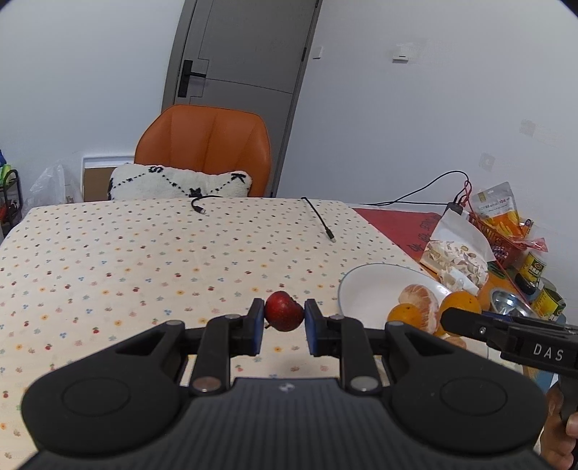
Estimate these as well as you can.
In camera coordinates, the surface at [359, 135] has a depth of 123.1 centimetres.
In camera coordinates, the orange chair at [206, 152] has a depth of 88.8 centimetres.
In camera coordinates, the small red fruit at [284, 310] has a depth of 14.3 centimetres.
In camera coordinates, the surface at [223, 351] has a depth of 7.6 centimetres.
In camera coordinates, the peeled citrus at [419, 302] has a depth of 30.6 centimetres.
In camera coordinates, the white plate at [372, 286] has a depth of 34.1 centimetres.
